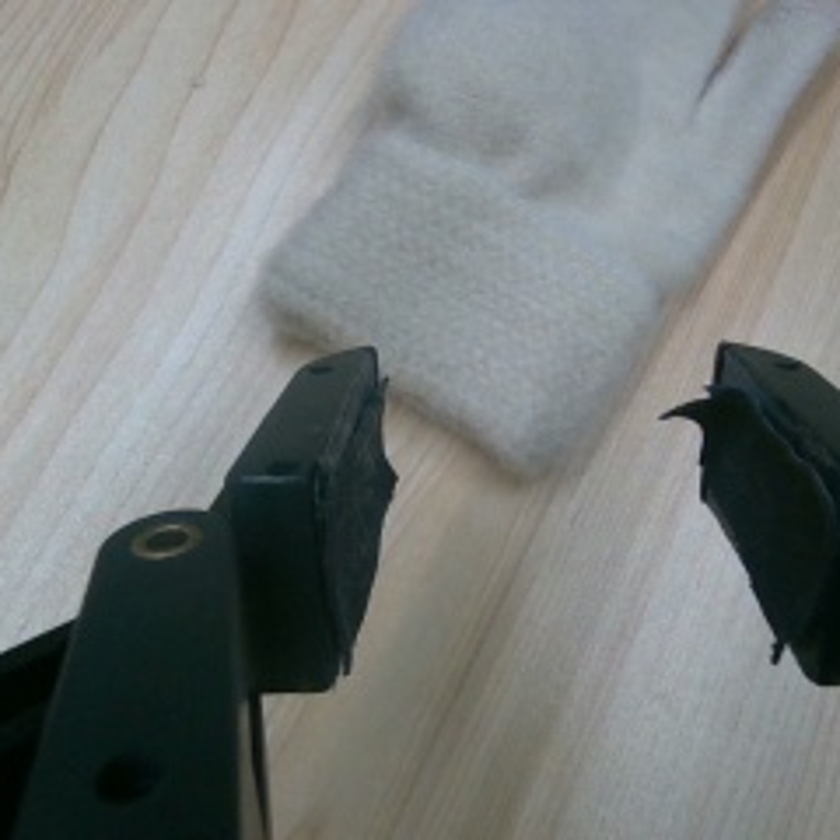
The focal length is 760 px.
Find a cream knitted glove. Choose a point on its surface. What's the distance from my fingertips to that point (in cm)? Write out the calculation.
Where the fingertips would meet: at (565, 433), depth ≈ 11.2 cm
Cream knitted glove: at (530, 204), depth ≈ 16.8 cm
Forward = object depth − fingertip depth = 16.8 − 11.2 = 5.6 cm
Right of the fingertips ≈ -0.3 cm
Down from the fingertips ≈ -5.0 cm
Straight-line distance = √(forward² + right² + down²) = √(5.6² + (-0.3)² + (-5.0)²) = 7.5 cm
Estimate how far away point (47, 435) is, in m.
0.157
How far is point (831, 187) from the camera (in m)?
0.200
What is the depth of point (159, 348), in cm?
16.6
